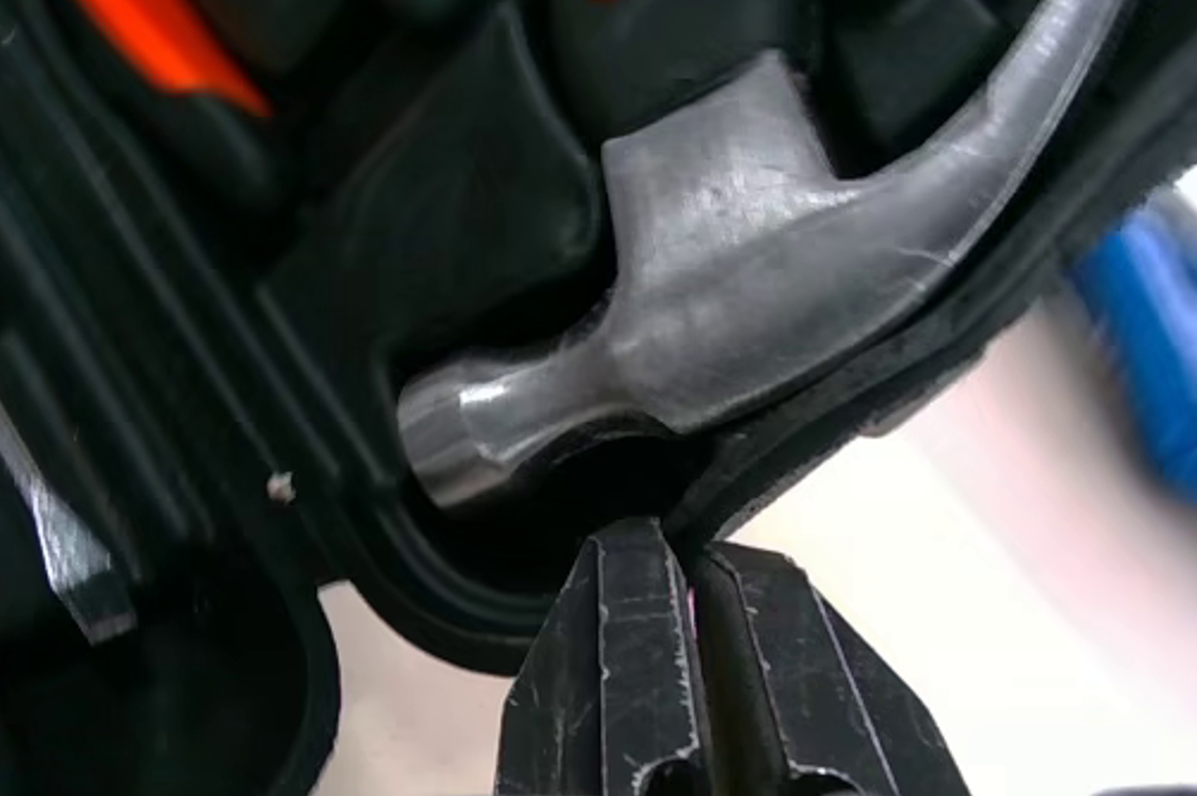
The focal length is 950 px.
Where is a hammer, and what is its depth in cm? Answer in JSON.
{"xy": [814, 249], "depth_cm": 9.7}
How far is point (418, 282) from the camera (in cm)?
12.3
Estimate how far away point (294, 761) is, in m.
0.114
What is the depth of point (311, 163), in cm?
13.1
